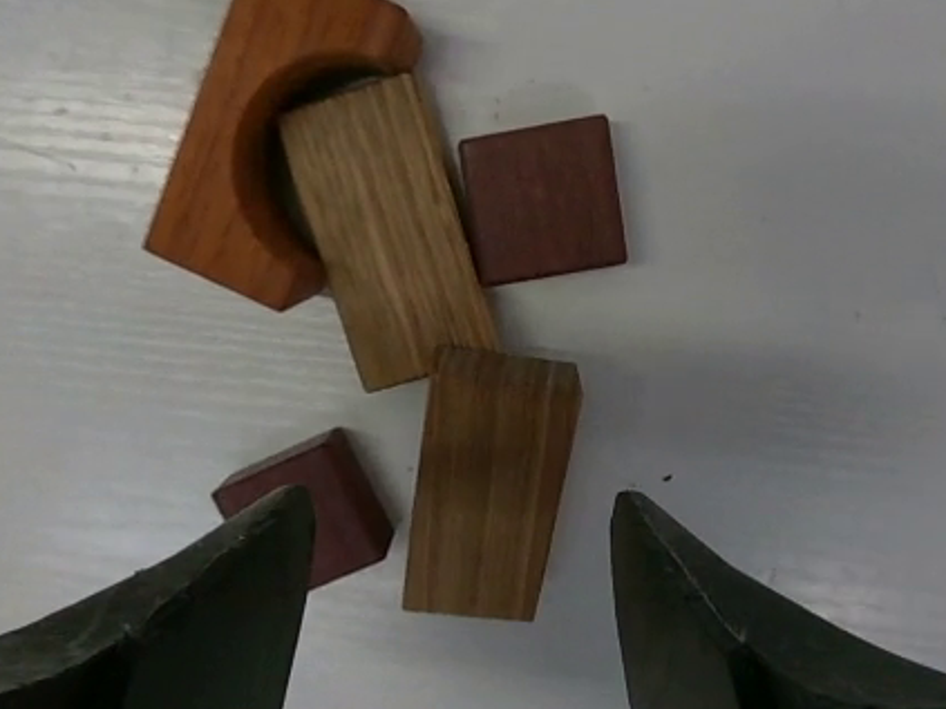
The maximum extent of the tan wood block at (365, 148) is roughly 0.054 m.
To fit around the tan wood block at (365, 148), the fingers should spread 0.029 m.
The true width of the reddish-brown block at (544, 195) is 0.031 m.
